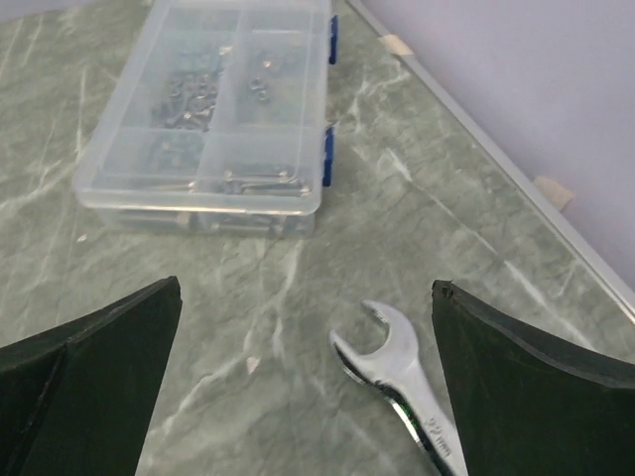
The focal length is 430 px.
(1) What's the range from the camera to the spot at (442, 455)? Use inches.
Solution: 7.7 in
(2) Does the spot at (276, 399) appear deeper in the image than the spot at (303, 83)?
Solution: No
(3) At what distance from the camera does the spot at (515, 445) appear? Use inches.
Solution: 3.4 in
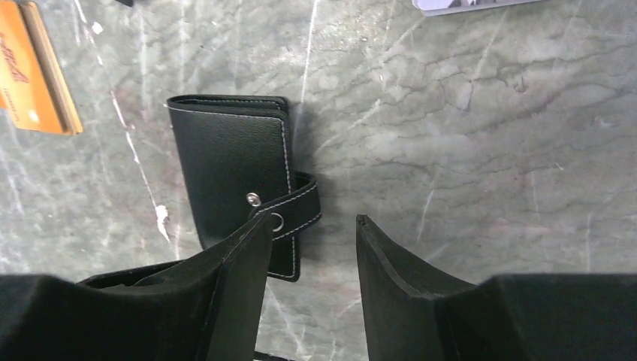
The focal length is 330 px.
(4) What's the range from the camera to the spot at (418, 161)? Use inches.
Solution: 6.1 in
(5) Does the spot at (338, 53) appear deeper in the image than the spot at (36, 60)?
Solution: No
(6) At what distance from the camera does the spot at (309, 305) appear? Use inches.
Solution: 8.8 in
